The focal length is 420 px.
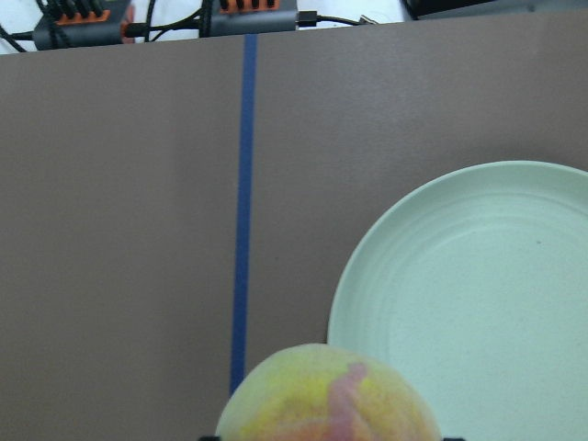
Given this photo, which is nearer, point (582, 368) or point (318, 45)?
point (582, 368)

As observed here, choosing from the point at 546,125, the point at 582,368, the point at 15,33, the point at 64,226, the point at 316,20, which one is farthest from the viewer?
the point at 15,33

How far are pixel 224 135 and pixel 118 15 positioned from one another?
0.202 meters

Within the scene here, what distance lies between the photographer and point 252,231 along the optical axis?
30.1 centimetres

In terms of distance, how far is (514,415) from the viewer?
0.854 ft

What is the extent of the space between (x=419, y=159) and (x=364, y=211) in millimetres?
53

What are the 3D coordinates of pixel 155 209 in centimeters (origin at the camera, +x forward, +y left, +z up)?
(31.0, 10.1, 0.7)

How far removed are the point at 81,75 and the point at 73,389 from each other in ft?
0.768

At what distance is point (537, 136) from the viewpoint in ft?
0.954

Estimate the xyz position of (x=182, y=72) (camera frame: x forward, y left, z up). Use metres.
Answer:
(0.322, 0.085, 0.112)

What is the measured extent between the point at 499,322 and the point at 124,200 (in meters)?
0.271

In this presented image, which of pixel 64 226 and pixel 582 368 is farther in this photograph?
pixel 64 226

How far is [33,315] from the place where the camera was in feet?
1.008

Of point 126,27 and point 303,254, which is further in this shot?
point 126,27

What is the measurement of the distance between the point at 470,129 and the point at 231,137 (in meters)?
0.171

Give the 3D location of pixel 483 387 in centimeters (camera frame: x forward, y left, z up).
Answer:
(26.4, -11.8, -10.5)

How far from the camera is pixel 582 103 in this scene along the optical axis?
0.958 ft

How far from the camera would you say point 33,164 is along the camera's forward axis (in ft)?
1.061

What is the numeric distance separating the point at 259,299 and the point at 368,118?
15.0cm

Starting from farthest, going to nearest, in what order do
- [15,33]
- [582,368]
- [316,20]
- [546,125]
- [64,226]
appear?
[15,33], [316,20], [64,226], [546,125], [582,368]

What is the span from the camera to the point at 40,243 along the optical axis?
0.314 m

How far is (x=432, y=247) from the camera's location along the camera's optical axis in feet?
0.916

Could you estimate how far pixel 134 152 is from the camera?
31.8cm
